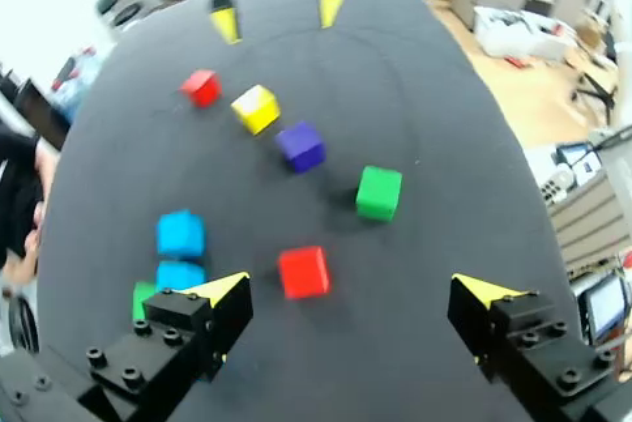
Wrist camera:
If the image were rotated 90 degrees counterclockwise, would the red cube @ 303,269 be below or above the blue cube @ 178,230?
above
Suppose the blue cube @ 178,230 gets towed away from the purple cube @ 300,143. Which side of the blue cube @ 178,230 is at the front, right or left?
left
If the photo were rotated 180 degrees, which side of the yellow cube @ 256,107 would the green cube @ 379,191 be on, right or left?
left
